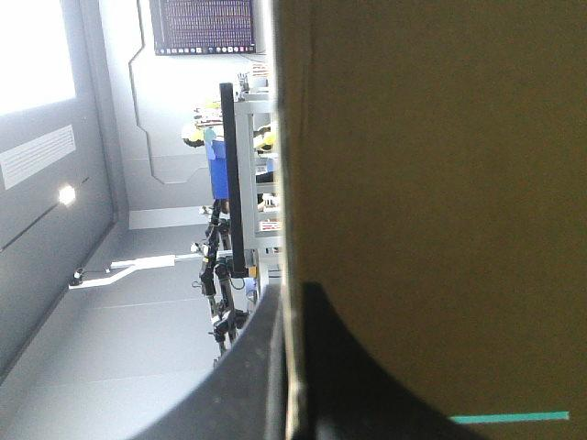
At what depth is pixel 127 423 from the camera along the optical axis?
262.7 centimetres

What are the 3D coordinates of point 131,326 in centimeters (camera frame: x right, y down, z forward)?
(-114.7, 94.1, 331.3)

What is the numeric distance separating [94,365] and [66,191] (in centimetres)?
144.6

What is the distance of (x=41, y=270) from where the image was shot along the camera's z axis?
334.3 cm

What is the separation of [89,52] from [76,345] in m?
2.54

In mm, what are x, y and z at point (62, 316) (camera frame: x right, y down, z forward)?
(-1687, 889, 3405)

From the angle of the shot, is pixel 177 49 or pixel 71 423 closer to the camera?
pixel 71 423

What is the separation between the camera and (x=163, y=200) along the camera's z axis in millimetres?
4604

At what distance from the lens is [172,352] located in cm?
309.0

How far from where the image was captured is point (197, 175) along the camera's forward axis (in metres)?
4.58

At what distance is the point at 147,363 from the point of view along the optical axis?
3009mm

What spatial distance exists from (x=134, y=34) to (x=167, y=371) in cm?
295.3

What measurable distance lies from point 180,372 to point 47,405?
0.78m

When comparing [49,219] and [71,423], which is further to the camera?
[49,219]

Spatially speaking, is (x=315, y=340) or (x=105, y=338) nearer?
(x=315, y=340)

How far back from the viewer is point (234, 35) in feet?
13.97

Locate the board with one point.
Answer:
(431, 183)

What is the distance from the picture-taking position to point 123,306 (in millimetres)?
3503
